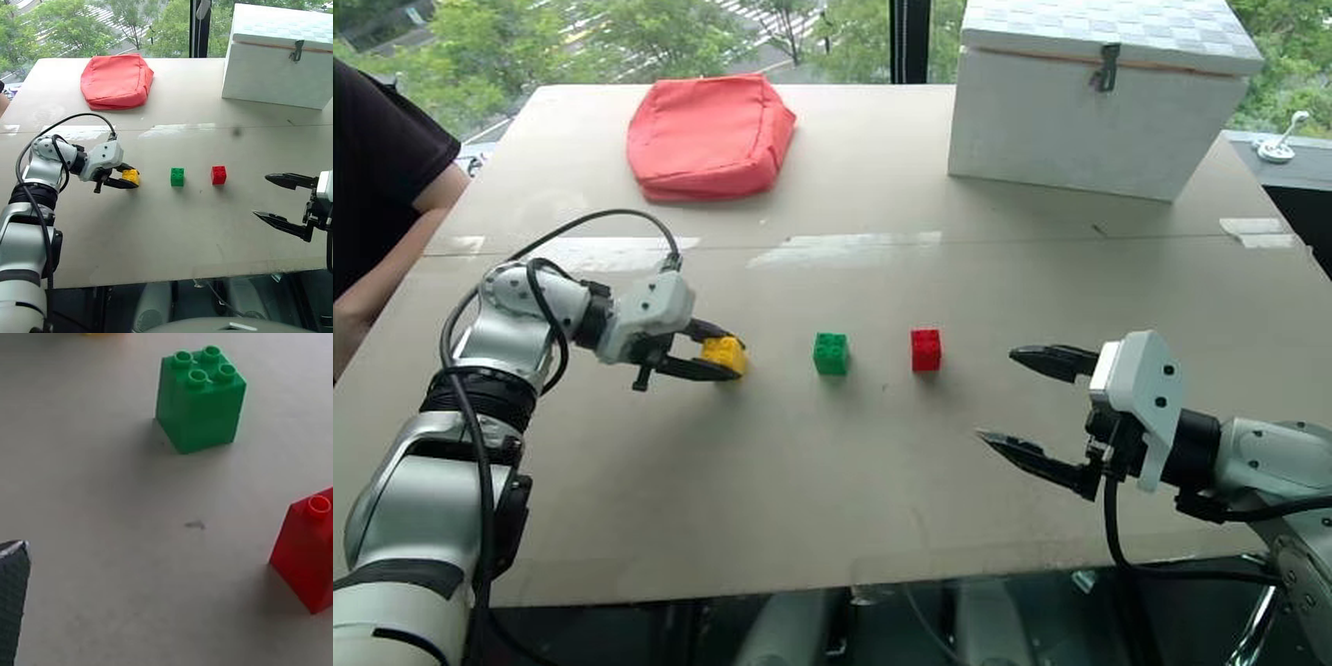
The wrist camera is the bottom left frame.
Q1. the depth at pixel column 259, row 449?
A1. Pixel column 259, row 449 has a depth from the camera of 30.2 cm.

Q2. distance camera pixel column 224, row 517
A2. The photo places pixel column 224, row 517 at a depth of 27.0 cm.

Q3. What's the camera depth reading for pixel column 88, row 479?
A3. The estimated depth of pixel column 88, row 479 from the camera is 27.9 cm.

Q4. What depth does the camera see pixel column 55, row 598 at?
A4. Pixel column 55, row 598 appears at a camera distance of 23.5 cm.

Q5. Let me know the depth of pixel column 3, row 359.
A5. Pixel column 3, row 359 appears at a camera distance of 33.4 cm.

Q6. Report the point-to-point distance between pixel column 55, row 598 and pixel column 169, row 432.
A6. The distance separating pixel column 55, row 598 and pixel column 169, row 432 is roughly 10.7 cm.

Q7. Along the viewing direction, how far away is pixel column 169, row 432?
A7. The camera is separated from pixel column 169, row 432 by 30.1 cm.

